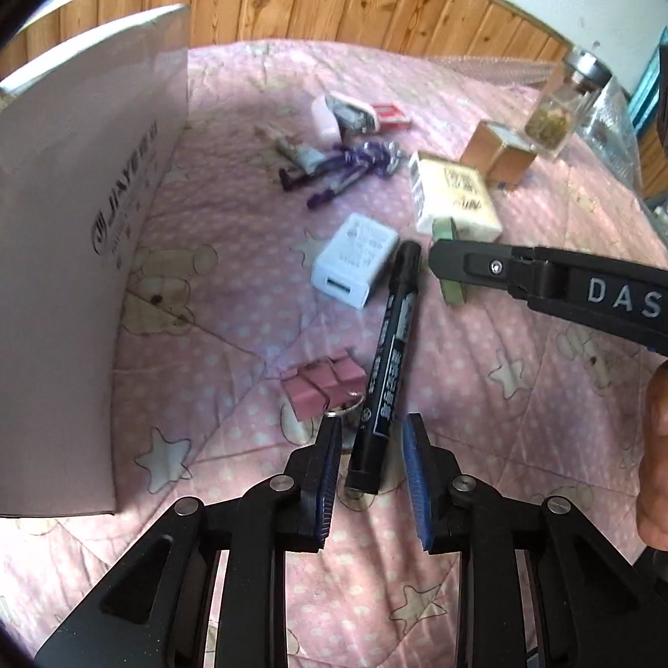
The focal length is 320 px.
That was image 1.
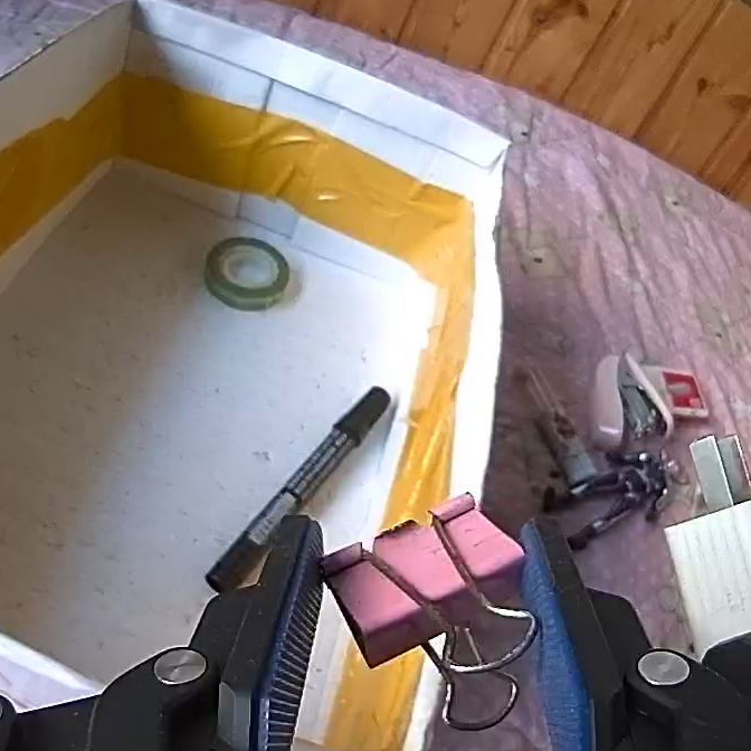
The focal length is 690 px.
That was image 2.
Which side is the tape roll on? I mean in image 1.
right
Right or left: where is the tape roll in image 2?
left
